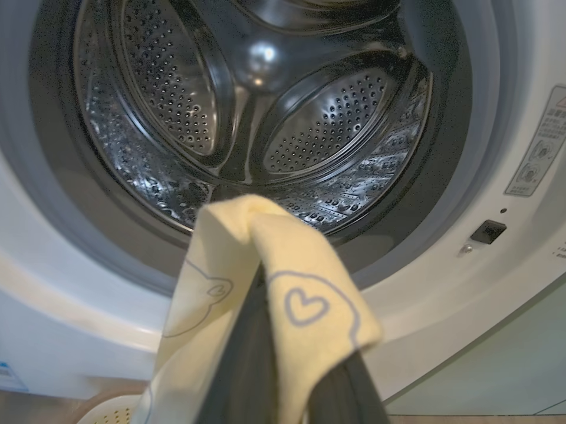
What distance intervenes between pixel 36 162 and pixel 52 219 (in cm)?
5.1

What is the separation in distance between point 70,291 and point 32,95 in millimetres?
186

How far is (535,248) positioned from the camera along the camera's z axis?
9.08 inches

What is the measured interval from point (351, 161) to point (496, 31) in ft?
1.362

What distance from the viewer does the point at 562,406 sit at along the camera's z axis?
59.0 cm

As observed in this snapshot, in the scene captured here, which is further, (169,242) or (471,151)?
(169,242)

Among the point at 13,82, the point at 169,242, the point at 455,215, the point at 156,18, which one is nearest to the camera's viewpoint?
the point at 13,82

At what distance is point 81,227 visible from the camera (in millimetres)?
228

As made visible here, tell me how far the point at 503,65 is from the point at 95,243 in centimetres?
31.0

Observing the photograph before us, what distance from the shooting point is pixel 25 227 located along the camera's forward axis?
0.226m

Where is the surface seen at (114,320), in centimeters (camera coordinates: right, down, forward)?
(-17.1, 11.1, 29.8)

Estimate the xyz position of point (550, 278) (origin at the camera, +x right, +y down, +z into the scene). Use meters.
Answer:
(0.245, 0.061, 0.251)

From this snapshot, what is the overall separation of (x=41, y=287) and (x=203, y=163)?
0.353m

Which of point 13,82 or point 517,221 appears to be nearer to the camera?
point 13,82

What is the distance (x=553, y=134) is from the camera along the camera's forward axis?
0.583 feet

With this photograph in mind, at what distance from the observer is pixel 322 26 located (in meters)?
0.423

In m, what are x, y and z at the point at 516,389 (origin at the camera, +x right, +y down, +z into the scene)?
(0.395, 0.302, 0.465)

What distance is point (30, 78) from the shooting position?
0.162 metres

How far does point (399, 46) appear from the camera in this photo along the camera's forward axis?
44.6 centimetres

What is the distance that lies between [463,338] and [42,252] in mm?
430

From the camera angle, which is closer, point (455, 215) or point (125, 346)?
point (455, 215)

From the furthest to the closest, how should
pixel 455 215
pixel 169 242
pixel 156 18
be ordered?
1. pixel 156 18
2. pixel 169 242
3. pixel 455 215

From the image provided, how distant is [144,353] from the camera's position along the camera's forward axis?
31.8 cm
